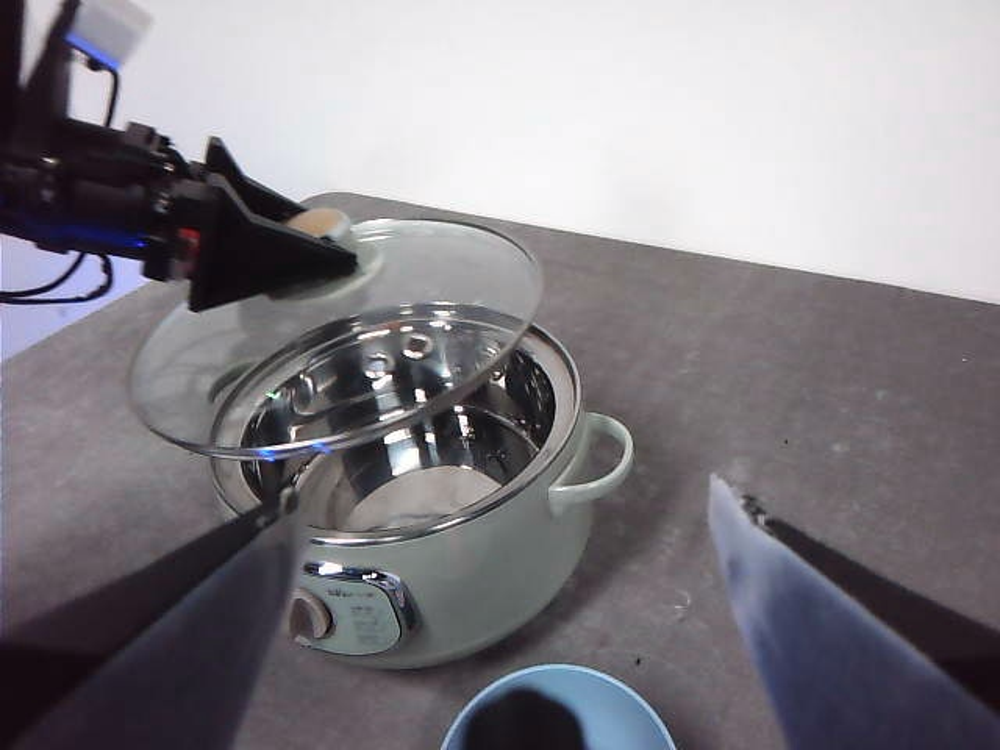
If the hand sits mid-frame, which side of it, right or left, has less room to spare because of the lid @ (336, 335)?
Left.

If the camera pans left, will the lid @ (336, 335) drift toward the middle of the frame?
Yes.

